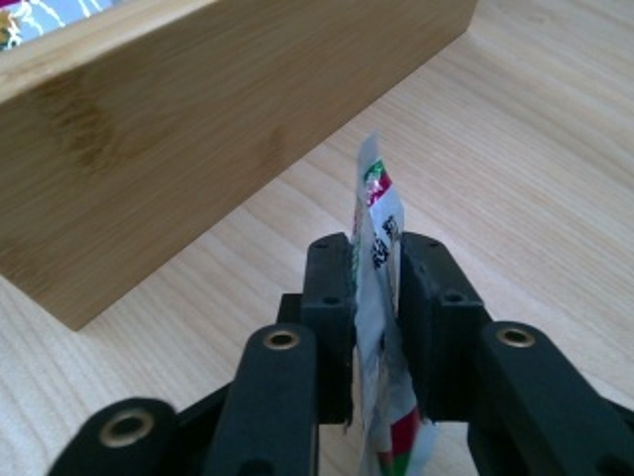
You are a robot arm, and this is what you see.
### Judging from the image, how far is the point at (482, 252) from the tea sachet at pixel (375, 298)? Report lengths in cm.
Approx. 8.3 centimetres.

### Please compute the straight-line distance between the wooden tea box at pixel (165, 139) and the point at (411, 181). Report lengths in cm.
Approx. 9.4 centimetres.

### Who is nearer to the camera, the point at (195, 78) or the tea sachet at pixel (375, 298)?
The tea sachet at pixel (375, 298).

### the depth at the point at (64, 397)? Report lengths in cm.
Approx. 12.2 centimetres.

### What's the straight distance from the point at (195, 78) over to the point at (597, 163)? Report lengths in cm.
Approx. 16.6 centimetres.

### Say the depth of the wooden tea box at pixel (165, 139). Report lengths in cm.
Approx. 11.2 centimetres.

